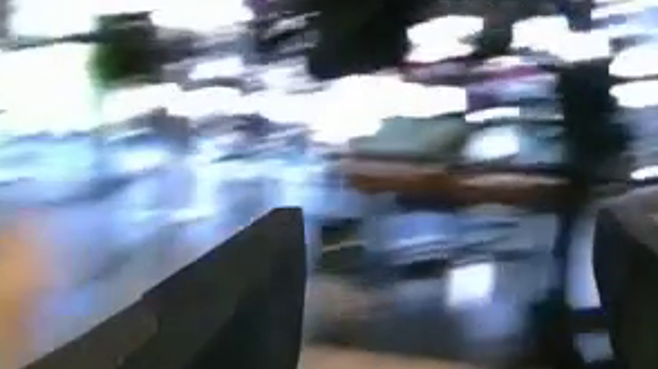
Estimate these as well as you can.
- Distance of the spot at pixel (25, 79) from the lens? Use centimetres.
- About 450.9 cm.
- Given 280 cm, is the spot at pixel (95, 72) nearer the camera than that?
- No.
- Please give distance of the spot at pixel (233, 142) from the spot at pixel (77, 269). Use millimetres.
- Somewhere around 1272 mm.
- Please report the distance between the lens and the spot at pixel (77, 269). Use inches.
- Its depth is about 137.4 in.
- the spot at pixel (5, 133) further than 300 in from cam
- No.
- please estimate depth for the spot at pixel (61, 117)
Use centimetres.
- Roughly 453.8 cm from the viewpoint.
